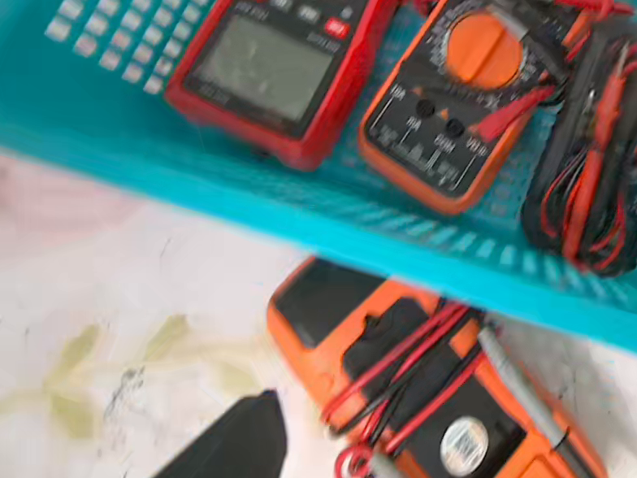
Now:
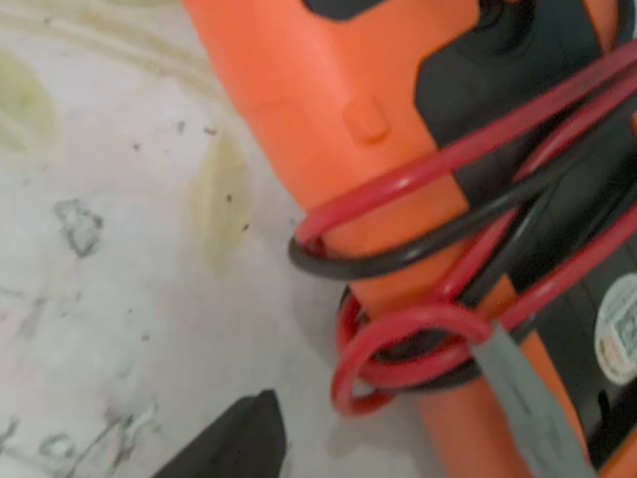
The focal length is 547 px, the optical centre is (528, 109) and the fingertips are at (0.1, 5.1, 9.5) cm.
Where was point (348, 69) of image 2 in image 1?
[320, 362]
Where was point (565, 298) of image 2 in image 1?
[419, 434]
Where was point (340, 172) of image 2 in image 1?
[325, 399]
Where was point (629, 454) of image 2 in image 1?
out of view
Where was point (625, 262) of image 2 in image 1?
[458, 413]
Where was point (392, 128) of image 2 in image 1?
[335, 379]
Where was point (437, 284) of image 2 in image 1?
[360, 436]
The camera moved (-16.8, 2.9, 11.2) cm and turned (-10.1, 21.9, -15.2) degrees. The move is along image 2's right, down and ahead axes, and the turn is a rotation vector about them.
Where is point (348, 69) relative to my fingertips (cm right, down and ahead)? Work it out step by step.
In image 1: (320, 362)
Lens distortion: small
With the camera's turn undone = (320, 362) rotated by (10.1, -21.9, 15.2) degrees = (-17, 200)
Parallax in x = -17 - 348 = -365 px
Pixels from centre = -17 - 528 = -545 px
Depth = (focal length * move right - pixels from centre * move ahead) / parallax = (547 * (-16.8) - (-545) * 11.2) / (-365) = (-9189.6 - (-6104)) / (-365) = -3085.6 / (-365) = 8.5 cm
Right of the camera = (x - centre x) * depth / focal length = (348 - 528) * 8.5 / 547 = -2.8 cm
Down from the camera = (y - centre y) * depth / focal length = (69 - 109) * 8.5 / 547 = -0.6 cm
From the fingertips = (right, down, depth) - fingertips = (-2.8, -0.6, 8.5) - (0.1, 5.1, 9.5) = (-2.9, -5.7, -1.0) cm
Would closing now pinch that exact spot? no
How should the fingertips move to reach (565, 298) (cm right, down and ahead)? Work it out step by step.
In image 1: (419, 434)
Lens distortion: small
With the camera's turn undone = (419, 434) rotated by (10.1, -21.9, 15.2) degrees = (110, 291)
Parallax in x = 110 - 565 = -455 px
Pixels from centre = 110 - 528 = -418 px
Depth = (focal length * move right - pixels from centre * move ahead) / parallax = (547 * (-16.8) - (-418) * 11.2) / (-455) = (-9189.6 - (-4681.6)) / (-455) = -4508 / (-455) = 9.9 cm
Right of the camera ≈ 0.7 cm
Down from the camera ≈ 3.2 cm
From the fingertips = (right, down, depth) - fingertips = (0.7, 3.2, 9.9) - (0.1, 5.1, 9.5) = (0.6, -1.9, 0.4) cm
Would closing now pinch that exact spot? maybe
